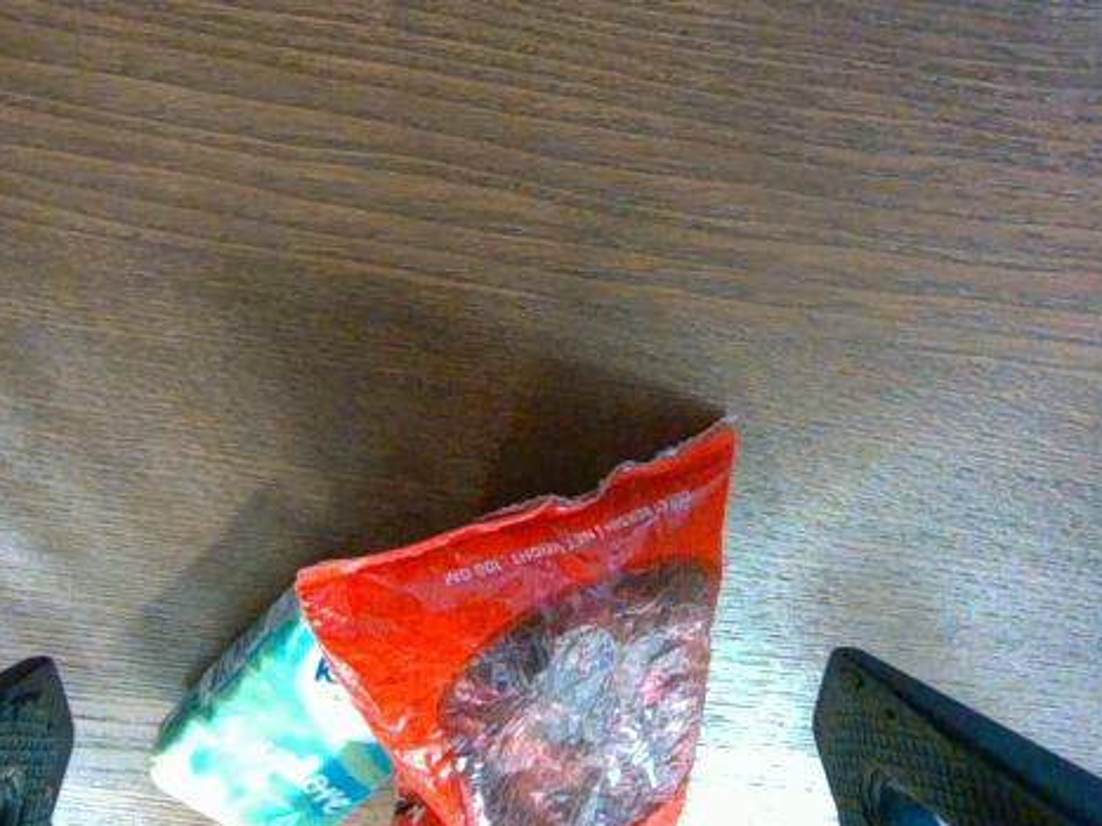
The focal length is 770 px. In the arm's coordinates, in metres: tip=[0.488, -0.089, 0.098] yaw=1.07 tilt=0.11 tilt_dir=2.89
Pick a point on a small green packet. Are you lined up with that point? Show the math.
Small green packet: pixel (270, 758)
Going straight down, the gripper lands at: (456, 419)
Offset right in the image ≈ -0.046 m
Offset up in the image ≈ -0.085 m
Image right, in the arm's axes = (cos(yaw), sin(yaw)) = (cos(1.07), sin(1.07)) = (0.480, 0.877)
Image up, in the arm's axes = (-sin(yaw), cos(yaw)) = (-0.877, 0.480)
Move = offset right × image right + offset up × image up = -0.046 × (0.480, 0.877) + (-0.085) × (-0.877, 0.480) = (0.052, -0.081) m
Target = tip + move = (0.488, -0.089) + (0.052, -0.081) = (0.540, -0.170) m
Length of the move = √(0.052² + (-0.081)²) = 0.096 m
Lined up (within 0.02 m)? 0.096 ≥ 0.02, so no
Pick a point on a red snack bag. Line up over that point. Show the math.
Red snack bag: pixel (510, 633)
Going straight down, the gripper lands at: (456, 419)
Offset right in the image ≈ 0.013 m
Offset up in the image ≈ -0.030 m
Image right, in the arm's axes = (cos(yaw), sin(yaw)) = (cos(1.07), sin(1.07)) = (0.480, 0.877)
Image up, in the arm's axes = (-sin(yaw), cos(yaw)) = (-0.877, 0.480)
Move = offset right × image right + offset up × image up = 0.013 × (0.480, 0.877) + (-0.030) × (-0.877, 0.480) = (0.033, -0.003) m
Target = tip + move = (0.488, -0.089) + (0.033, -0.003) = (0.521, -0.092) m
Length of the move = √(0.033² + (-0.003)²) = 0.033 m
Already lined up (within 0.02 m)? 0.033 ≥ 0.02, so no
